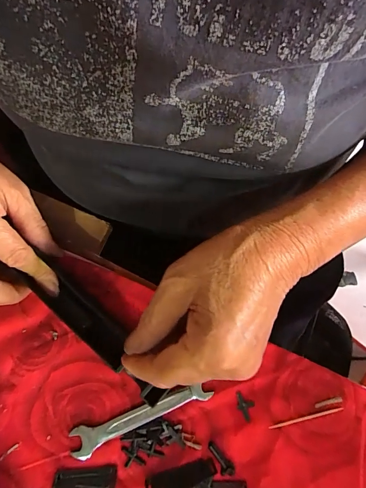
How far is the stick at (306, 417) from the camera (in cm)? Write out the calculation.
Edge pixels: (268, 428), (343, 408)
Physical size across the view: about 6.1 cm
Size in the image = sqrt((343 - 268)^2 + (428 - 408)^2) = 78 px
Focal length: about 330 px
Distance = focal length * physical size / size in the image = 330 * 6.1 / 78 = 25.8 cm
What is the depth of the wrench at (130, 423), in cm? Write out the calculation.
Edge pixels: (70, 454), (202, 390)
Physical size across the view: about 11.5 cm
Size in the image = sqrt((202 - 70)^2 + (454 - 390)^2) = 147 px
Distance = focal length * physical size / size in the image = 330 * 11.5 / 147 = 25.8 cm
